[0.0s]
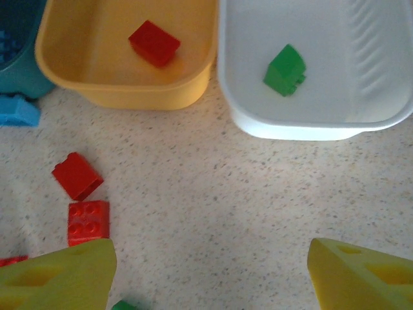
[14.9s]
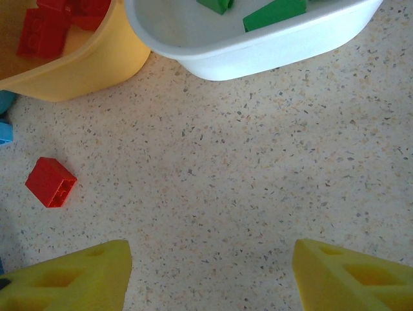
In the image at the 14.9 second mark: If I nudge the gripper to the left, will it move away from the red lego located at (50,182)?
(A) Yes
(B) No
(B) No
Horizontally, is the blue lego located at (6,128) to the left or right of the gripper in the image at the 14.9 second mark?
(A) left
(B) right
(A) left
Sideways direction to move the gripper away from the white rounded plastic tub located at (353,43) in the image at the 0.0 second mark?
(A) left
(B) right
(A) left
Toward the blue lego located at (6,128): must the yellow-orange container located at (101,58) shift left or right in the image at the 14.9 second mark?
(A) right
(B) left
(B) left
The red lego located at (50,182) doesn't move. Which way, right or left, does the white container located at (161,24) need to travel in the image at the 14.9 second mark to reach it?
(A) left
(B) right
(A) left
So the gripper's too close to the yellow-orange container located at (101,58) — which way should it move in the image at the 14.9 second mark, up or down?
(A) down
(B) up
(A) down
